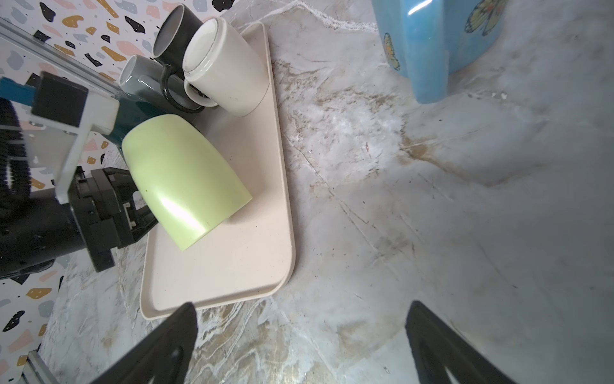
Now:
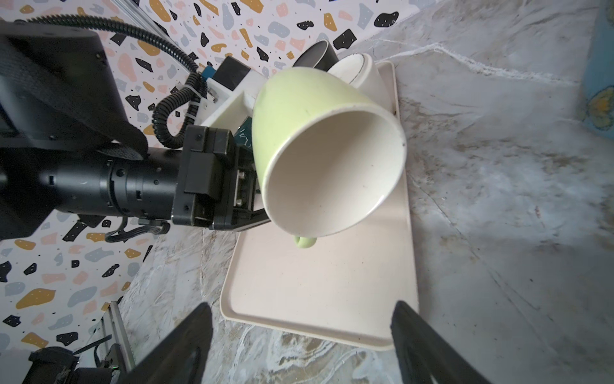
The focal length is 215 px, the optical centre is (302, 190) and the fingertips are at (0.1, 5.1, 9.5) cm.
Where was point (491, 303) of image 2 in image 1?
[341, 228]
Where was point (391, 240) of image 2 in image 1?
[275, 199]
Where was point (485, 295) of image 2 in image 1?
[338, 223]
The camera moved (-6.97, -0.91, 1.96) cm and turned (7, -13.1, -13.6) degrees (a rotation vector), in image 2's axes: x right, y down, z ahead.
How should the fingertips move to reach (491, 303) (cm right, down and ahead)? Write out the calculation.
In image 1: (341, 228)
Lens distortion: small
Corrected for the turn = (341, 228) rotated by (-7, 13.1, 13.6) degrees = (382, 275)
Disparity in x = 382 − 491 = -109 px
Pixels from centre = 382 − 302 = 80 px
Depth = (focal length × move right − pixels from centre × move ahead) / disparity = (215 × (-6.97) − 80 × 1.96) / (-109) = (-1498.55 − 156.8) / (-109) = -1655.35 / (-109) = 15.2 cm
Right of the camera ≈ 13.4 cm
Down from the camera ≈ 7.4 cm
From the fingertips = (right, down, depth) − fingertips = (13.4, 7.4, 15.2) − (0.1, 5.1, 9.5) = (13.3, 2.3, 5.7) cm
Between the fingers? no
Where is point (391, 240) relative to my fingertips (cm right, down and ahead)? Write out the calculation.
In image 1: (275, 199)
Lens distortion: small
Corrected for the turn = (275, 199) rotated by (-7, 13.1, 13.6) degrees = (319, 225)
Disparity in x = 319 − 391 = -72 px
Pixels from centre = 319 − 302 = 17 px
Depth = (focal length × move right − pixels from centre × move ahead) / disparity = (215 × (-6.97) − 17 × 1.96) / (-72) = (-1498.55 − 33.32) / (-72) = -1531.87 / (-72) = 21.3 cm
Right of the camera ≈ 8.8 cm
Down from the camera ≈ 4.5 cm
From the fingertips = (right, down, depth) − fingertips = (8.8, 4.5, 21.3) − (0.1, 5.1, 9.5) = (8.7, -0.6, 11.8) cm
Between the fingers? no
